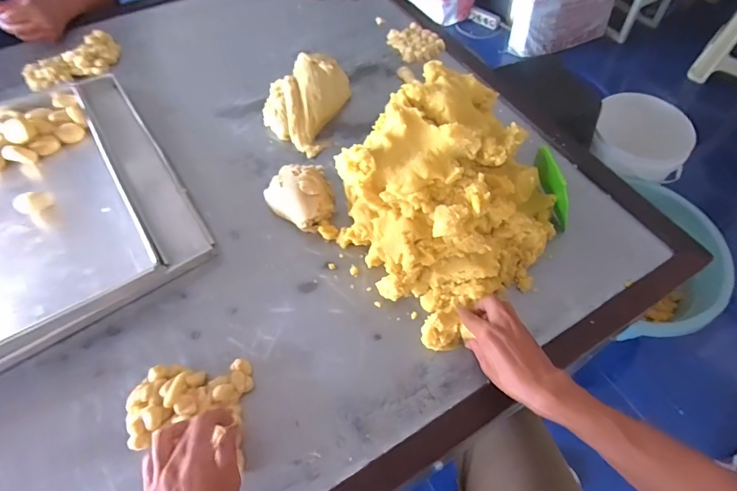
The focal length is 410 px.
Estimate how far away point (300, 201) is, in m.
0.63
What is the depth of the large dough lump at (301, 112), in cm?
77.9
